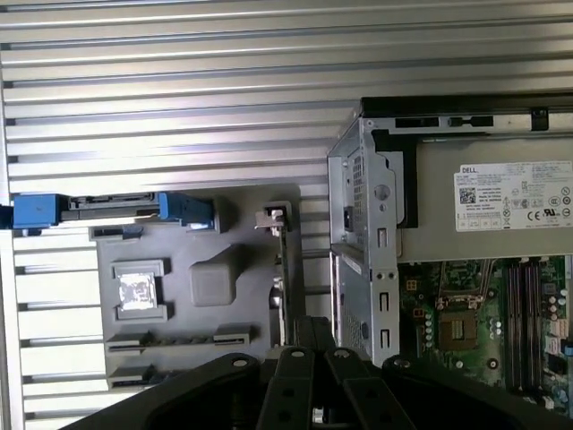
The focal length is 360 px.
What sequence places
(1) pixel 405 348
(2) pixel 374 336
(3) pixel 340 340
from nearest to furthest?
1. (2) pixel 374 336
2. (1) pixel 405 348
3. (3) pixel 340 340

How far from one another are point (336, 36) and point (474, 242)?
0.871ft

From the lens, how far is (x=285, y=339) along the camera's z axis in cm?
30.2

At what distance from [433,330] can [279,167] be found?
23.5 centimetres

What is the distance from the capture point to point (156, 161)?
14.83 inches

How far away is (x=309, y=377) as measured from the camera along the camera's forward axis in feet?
0.32

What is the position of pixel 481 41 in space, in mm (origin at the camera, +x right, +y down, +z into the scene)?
(207, -188, 373)

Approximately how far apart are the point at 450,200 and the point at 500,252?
0.05 meters

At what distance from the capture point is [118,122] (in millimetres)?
376

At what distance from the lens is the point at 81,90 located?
0.38m

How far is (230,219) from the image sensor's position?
37.1 cm

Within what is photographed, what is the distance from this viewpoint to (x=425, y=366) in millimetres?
105

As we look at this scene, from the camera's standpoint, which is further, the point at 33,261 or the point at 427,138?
the point at 33,261

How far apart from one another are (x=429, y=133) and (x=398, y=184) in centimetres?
3.8

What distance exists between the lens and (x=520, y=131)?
8.46 inches

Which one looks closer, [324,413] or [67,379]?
[324,413]

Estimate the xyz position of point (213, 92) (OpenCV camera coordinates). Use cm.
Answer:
(-7.8, -13.4, 37.6)
